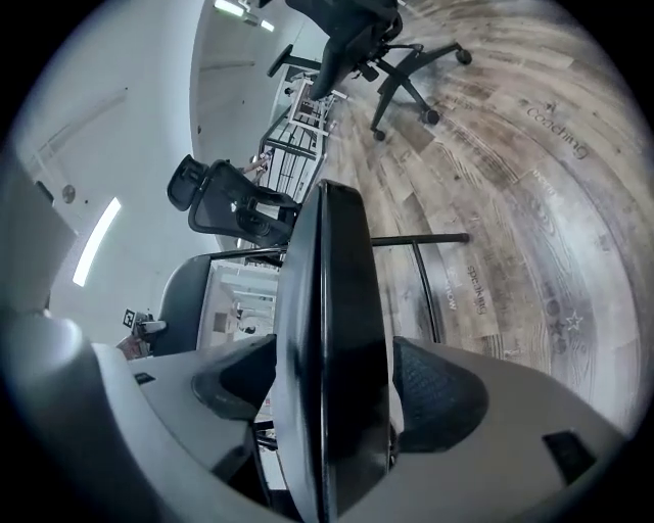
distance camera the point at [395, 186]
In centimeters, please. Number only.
62.1
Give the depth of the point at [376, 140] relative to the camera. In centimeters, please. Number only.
76.4
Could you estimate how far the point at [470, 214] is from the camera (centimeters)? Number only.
32.2
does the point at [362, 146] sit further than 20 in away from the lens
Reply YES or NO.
YES
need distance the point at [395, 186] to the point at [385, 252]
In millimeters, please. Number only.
306
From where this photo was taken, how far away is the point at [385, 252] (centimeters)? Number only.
62.6
